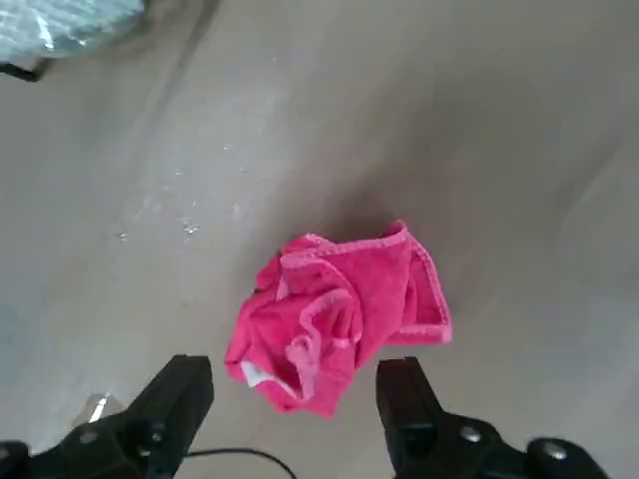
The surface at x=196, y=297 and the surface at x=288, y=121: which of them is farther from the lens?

I think the surface at x=196, y=297.

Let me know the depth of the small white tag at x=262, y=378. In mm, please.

It's roughly 218 mm from the lens.

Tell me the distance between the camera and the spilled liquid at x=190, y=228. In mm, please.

That's 233 mm.

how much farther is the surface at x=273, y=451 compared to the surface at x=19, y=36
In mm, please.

About 118 mm further away.

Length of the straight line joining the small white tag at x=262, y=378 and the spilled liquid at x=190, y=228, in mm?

Estimated: 98 mm.

